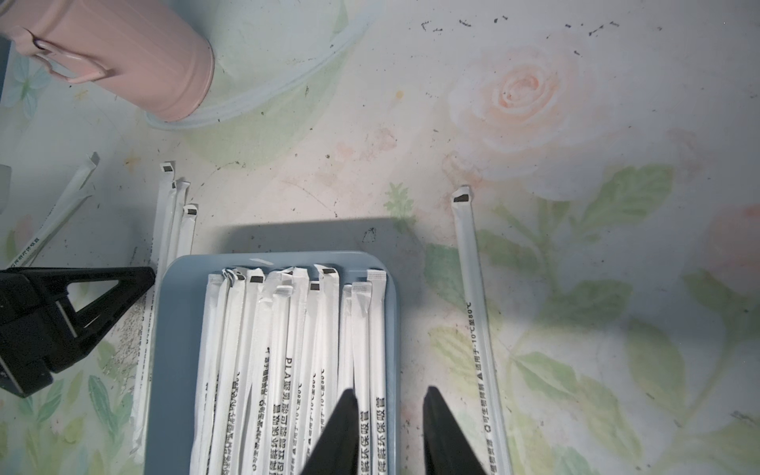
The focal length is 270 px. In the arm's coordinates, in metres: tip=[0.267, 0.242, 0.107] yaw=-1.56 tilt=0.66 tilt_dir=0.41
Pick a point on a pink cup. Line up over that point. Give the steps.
Pink cup: at (125, 45)
Spot straight below the gripper: (425, 342)
Error right in the picture ≈ -0.222 m
Error up in the picture ≈ 0.208 m
Picture right, in the arm's axes = (cos(yaw), sin(yaw)) = (cos(-1.56), sin(-1.56)) = (0.011, -1.000)
Picture up, in the arm's axes = (-sin(yaw), cos(yaw)) = (1.000, 0.011)
Move = error right × picture right + error up × picture up = -0.222 × (0.011, -1.000) + 0.208 × (1.000, 0.011) = (0.206, 0.224) m
Goal = tip + move = (0.267, 0.242) + (0.206, 0.224) = (0.473, 0.466) m
Length of the move = √(0.206² + 0.224²) = 0.304 m
Lined up before moving (within 0.02 m)? 0.304 ≥ 0.02, so no
